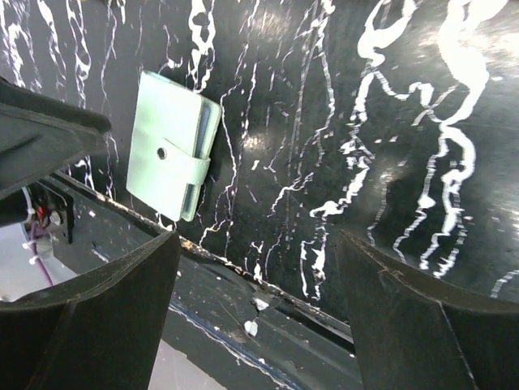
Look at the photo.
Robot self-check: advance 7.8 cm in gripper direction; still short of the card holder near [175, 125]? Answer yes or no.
yes

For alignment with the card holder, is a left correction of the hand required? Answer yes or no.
yes

